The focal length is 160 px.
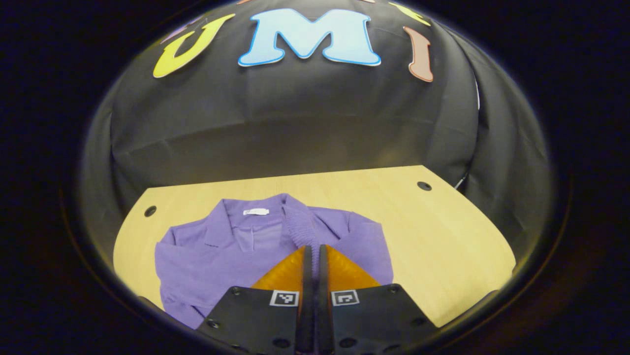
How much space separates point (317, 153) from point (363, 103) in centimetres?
22.9

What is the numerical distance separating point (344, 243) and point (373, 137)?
0.398 m

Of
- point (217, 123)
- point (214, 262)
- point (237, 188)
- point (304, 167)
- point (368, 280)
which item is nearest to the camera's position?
point (368, 280)

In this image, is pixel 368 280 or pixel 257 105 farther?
pixel 257 105

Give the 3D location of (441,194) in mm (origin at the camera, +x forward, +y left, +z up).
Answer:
(386, -410, -49)

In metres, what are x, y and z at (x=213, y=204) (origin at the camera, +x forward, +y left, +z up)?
(0.362, 0.274, -0.074)

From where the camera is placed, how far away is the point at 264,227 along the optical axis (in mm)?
279

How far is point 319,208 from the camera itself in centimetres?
33.1

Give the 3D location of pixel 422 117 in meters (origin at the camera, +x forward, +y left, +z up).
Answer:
(0.445, -0.408, 0.270)

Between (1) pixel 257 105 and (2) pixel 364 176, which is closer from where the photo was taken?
(1) pixel 257 105

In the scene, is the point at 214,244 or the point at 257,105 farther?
the point at 257,105

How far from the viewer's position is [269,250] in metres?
0.228

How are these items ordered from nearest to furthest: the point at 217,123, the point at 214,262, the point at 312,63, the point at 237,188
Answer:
the point at 214,262
the point at 312,63
the point at 217,123
the point at 237,188

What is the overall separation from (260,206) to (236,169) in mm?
223

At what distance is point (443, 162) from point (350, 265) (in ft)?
2.510

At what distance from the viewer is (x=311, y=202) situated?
0.381 m

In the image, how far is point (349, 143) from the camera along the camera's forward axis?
47.5 cm

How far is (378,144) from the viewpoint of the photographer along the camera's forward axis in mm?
492

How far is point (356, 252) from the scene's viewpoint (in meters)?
0.194

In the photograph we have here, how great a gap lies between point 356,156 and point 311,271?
47.0 centimetres

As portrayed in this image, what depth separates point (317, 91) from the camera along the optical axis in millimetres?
363

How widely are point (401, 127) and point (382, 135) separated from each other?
86 mm

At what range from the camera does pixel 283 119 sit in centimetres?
39.9
